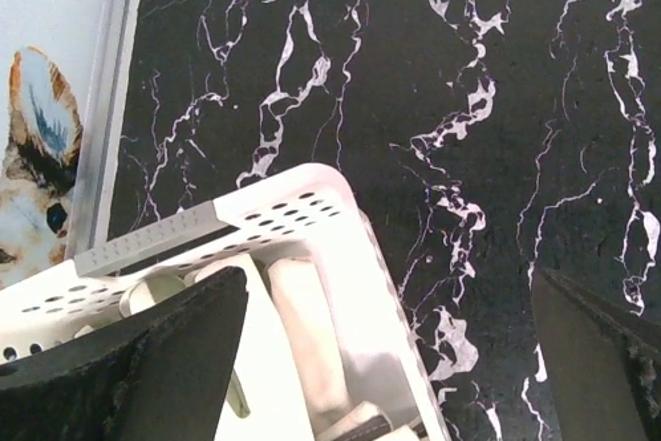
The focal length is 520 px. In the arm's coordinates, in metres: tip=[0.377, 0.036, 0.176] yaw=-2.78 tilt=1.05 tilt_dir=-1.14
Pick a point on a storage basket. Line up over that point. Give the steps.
Storage basket: pixel (308, 191)
Where the gripper would land: (425, 295)
Offset right in the image ≈ -0.050 m
Offset up in the image ≈ 0.048 m
Image right, in the arm's axes = (cos(yaw), sin(yaw)) = (cos(-2.78), sin(-2.78)) = (-0.935, -0.354)
Image up, in the arm's axes = (-sin(yaw), cos(yaw)) = (0.354, -0.935)
Move = offset right × image right + offset up × image up = -0.050 × (-0.935, -0.354) + 0.048 × (0.354, -0.935) = (0.064, -0.027) m
Goal = tip + move = (0.377, 0.036) + (0.064, -0.027) = (0.441, 0.009) m
Length of the move = √(0.064² + (-0.027)²) = 0.069 m
Already lined up (within 0.02 m)? 0.069 ≥ 0.02, so no
